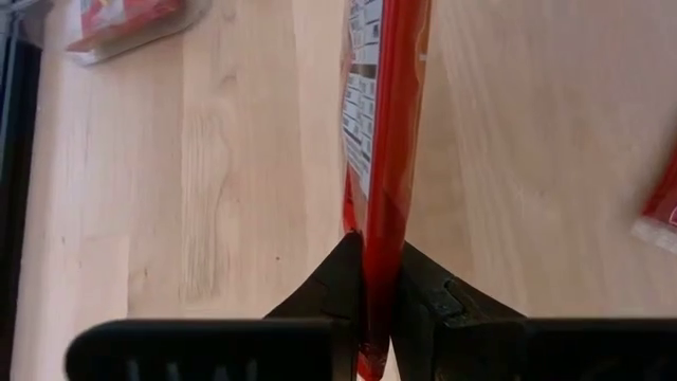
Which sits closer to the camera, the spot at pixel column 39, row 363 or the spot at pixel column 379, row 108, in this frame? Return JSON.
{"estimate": "spot at pixel column 379, row 108"}
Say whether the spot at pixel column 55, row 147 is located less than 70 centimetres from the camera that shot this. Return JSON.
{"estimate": true}
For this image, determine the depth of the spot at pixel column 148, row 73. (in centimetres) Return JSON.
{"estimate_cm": 27.0}
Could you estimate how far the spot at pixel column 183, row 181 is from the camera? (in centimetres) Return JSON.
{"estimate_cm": 24.3}
